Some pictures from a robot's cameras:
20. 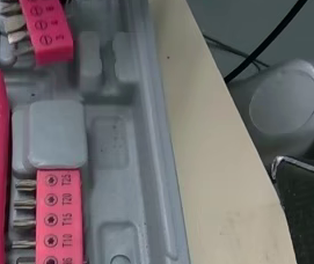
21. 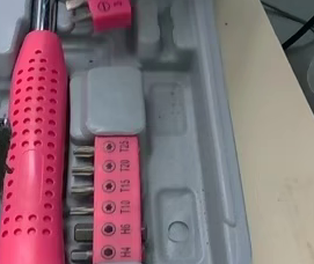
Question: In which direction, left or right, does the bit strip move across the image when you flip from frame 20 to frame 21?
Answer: Right

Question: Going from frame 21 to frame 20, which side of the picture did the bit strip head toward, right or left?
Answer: Left

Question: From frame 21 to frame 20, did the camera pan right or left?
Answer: Right

